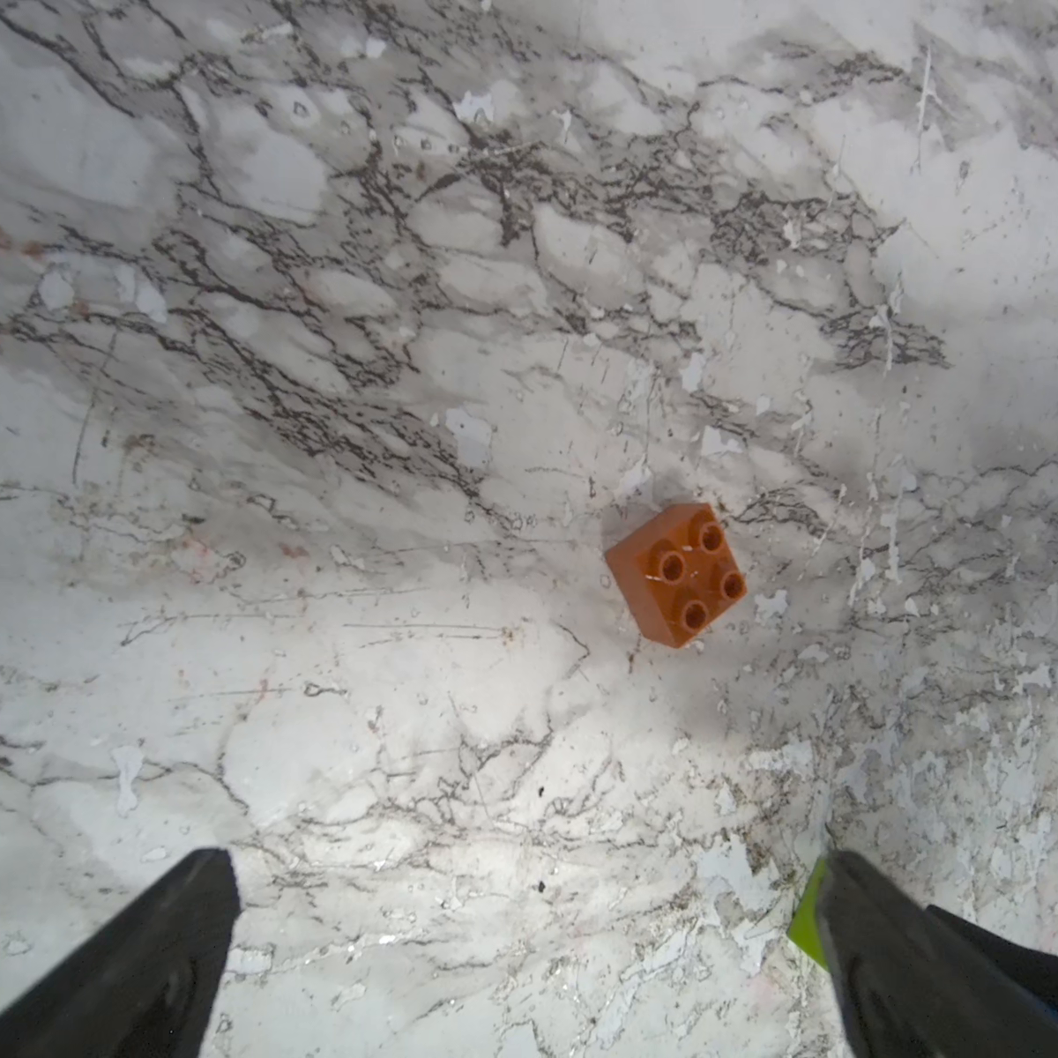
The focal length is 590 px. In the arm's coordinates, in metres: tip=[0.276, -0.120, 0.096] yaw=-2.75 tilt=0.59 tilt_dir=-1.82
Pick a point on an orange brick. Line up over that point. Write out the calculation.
Orange brick: pixel (679, 578)
Going straight down, the gripper lands at: (410, 722)
Gap right in the image ≈ 0.074 m
Gap up in the image ≈ 0.039 m
Image right, in the arm's axes = (cos(yaw), sin(yaw)) = (cos(-2.75), sin(-2.75)) = (-0.924, -0.382)
Image up, in the arm's axes = (-sin(yaw), cos(yaw)) = (0.382, -0.924)
Move = gap right * image right + gap up * image up = 0.074 * (-0.924, -0.382) + 0.039 * (0.382, -0.924) = (-0.053, -0.064) m
Target = tip + move = (0.276, -0.120) + (-0.053, -0.064) = (0.223, -0.184) m
Length of the move = sqrt((-0.053)^2 + (-0.064)^2) = 0.083 m
Already lined up (within 0.02 m)? 0.083 >= 0.02, so no
